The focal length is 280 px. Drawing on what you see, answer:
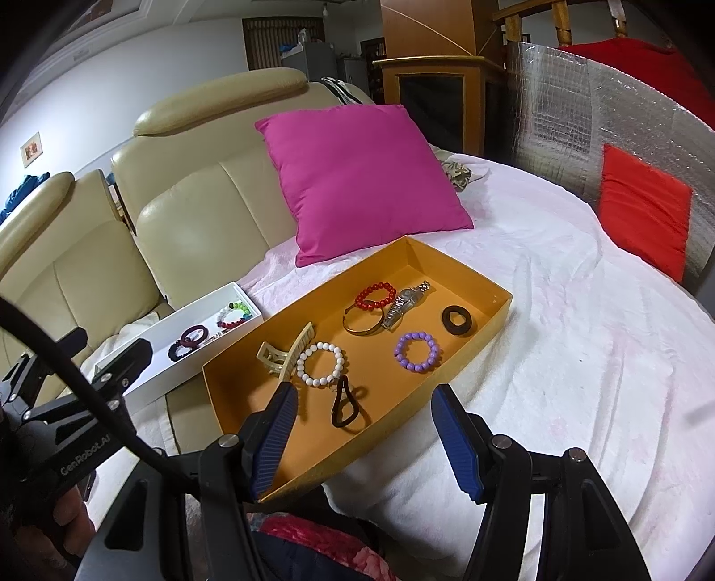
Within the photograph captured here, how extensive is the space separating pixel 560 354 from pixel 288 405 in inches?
14.21

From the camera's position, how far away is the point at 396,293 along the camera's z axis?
0.406 m

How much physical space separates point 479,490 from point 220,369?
34.3cm

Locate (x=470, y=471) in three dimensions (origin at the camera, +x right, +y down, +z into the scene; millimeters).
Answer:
(33, 47, 69)

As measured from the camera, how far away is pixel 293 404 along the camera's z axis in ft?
0.367

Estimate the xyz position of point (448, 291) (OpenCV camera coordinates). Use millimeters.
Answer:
(127, -34, 393)

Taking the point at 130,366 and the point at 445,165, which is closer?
the point at 130,366

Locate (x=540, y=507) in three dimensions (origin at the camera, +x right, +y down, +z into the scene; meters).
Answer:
(0.177, 0.191, 0.179)

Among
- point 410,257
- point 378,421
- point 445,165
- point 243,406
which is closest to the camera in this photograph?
point 378,421

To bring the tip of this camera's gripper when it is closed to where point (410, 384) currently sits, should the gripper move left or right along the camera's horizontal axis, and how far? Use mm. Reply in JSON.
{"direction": "right", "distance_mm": 54}

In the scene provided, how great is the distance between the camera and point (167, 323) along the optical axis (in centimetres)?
39.6

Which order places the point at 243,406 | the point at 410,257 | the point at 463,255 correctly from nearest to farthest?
the point at 243,406 < the point at 410,257 < the point at 463,255

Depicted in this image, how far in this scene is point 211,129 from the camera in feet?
1.548

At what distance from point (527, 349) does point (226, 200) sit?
22.79 inches

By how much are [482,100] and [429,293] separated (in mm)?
774

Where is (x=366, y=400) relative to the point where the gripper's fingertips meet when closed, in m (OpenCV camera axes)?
(0.003, 0.061, 0.172)

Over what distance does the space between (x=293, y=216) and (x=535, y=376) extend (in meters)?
0.514

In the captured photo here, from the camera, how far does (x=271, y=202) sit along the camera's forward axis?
1.652 feet

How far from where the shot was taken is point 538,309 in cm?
35.5

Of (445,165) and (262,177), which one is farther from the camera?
(445,165)

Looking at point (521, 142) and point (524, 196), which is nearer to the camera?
point (524, 196)

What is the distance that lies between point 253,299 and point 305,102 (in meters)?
0.618

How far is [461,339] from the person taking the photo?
333 millimetres

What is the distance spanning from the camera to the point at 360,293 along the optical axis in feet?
1.344

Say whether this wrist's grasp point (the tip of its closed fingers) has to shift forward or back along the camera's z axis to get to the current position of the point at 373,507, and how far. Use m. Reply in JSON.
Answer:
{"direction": "forward", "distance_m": 0.105}

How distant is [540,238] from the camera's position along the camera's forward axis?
0.512m

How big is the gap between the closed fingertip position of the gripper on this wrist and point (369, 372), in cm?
19.9
